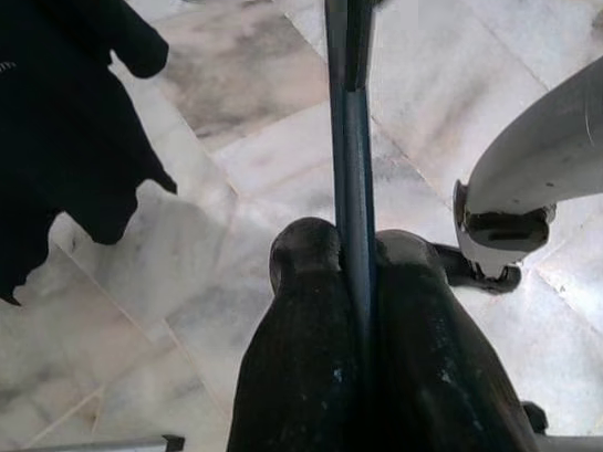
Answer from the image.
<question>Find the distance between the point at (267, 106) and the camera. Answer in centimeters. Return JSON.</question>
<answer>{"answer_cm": 91.3}</answer>
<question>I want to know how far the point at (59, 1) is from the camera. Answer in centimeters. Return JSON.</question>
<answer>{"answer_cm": 39.4}</answer>
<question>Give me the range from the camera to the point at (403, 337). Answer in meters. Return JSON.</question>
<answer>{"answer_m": 0.062}</answer>
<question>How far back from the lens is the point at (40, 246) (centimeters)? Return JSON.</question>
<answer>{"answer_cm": 76.5}</answer>
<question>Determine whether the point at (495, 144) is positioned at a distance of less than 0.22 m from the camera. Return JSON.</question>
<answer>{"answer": false}</answer>
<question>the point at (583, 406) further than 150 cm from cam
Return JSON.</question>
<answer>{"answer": false}</answer>
